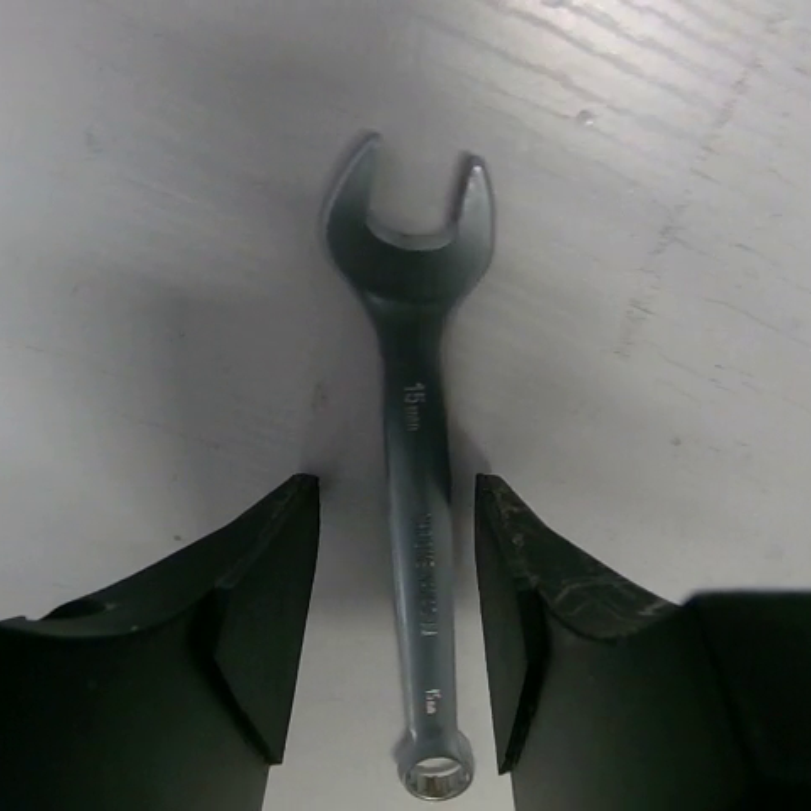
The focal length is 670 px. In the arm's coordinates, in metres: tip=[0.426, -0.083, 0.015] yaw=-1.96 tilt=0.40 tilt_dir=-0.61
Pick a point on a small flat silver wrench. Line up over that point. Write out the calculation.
Small flat silver wrench: pixel (418, 490)
Going straight down, the gripper lands at: (394, 486)
Gap right in the picture ~ 0.005 m
Gap up in the picture ~ 0.001 m
Picture right, in the arm's axes = (cos(yaw), sin(yaw)) = (cos(-1.96), sin(-1.96)) = (-0.379, -0.925)
Picture up, in the arm's axes = (-sin(yaw), cos(yaw)) = (0.925, -0.379)
Move = gap right * picture right + gap up * picture up = 0.005 * (-0.379, -0.925) + 0.001 * (0.925, -0.379) = (-0.001, -0.005) m
Target = tip + move = (0.426, -0.083) + (-0.001, -0.005) = (0.425, -0.088) m
Length of the move = sqrt((-0.001)**2 + (-0.005)**2) = 0.005 m
Lined up already (within 0.02 m)? 0.005 < 0.02, so yes
